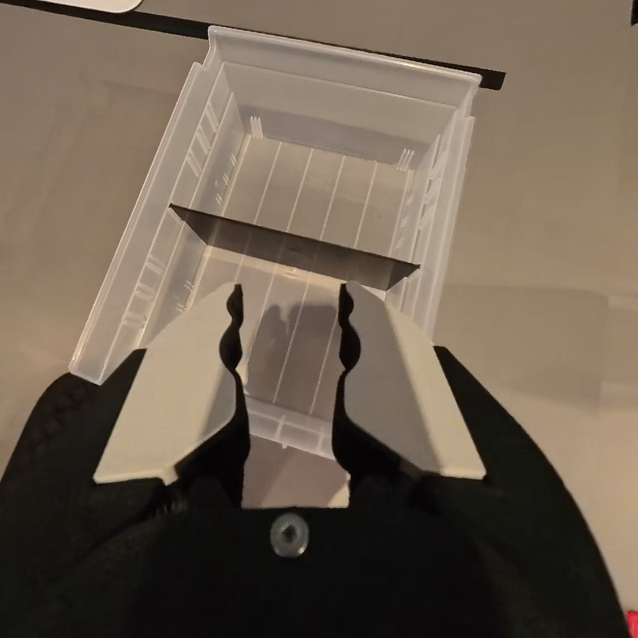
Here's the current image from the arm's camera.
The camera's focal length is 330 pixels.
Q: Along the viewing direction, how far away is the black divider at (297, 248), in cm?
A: Looks like 27.0 centimeters.
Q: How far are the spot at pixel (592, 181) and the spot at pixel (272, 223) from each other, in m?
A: About 0.322 meters apart.
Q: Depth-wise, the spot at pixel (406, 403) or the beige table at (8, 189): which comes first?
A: The spot at pixel (406, 403) is closer.
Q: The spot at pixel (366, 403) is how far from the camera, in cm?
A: Close to 7.9 centimeters.
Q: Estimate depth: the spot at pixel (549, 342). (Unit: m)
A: 0.318 meters, roughly.
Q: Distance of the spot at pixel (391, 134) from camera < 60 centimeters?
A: Yep.
